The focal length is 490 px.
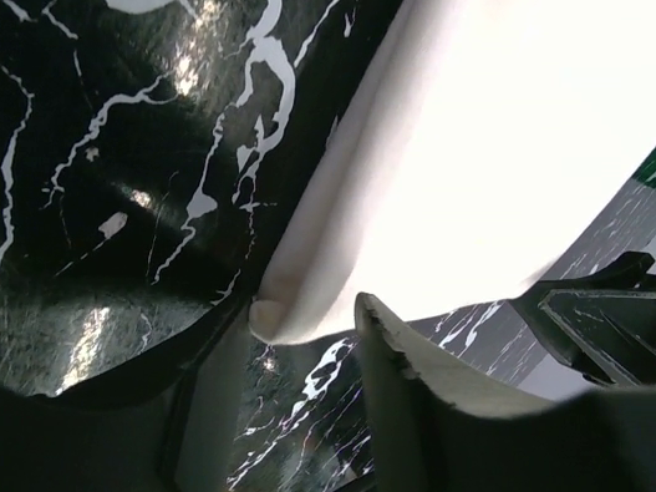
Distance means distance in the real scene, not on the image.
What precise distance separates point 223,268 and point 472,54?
3.49 inches

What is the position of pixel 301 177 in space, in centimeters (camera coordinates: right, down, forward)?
(-0.7, -1.9, 13.2)

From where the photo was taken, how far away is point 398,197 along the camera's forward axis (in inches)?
5.81

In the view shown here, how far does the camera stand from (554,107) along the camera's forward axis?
18.0 cm

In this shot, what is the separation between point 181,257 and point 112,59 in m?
0.054

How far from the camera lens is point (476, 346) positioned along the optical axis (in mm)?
394

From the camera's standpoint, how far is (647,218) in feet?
1.689

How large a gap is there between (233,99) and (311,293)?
0.060 metres

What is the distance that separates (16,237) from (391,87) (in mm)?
88

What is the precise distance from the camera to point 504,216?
0.215 m

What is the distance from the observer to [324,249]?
13.3 centimetres

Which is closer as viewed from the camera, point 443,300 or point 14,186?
point 14,186

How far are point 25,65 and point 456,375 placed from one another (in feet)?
0.286

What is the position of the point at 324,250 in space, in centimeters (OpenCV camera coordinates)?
(-0.1, 0.1, 13.3)

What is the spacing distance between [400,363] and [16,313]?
82 mm

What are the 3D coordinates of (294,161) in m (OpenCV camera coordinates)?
(-0.009, -0.022, 0.126)

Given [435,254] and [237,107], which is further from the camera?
[435,254]

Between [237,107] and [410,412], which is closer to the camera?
[410,412]

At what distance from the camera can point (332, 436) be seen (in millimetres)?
304

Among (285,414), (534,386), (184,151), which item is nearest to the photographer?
(184,151)

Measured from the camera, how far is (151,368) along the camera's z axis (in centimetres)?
8.4

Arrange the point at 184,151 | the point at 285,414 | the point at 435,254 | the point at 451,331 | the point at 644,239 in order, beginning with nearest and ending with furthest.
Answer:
the point at 184,151
the point at 435,254
the point at 285,414
the point at 451,331
the point at 644,239

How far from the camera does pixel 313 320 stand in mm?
146
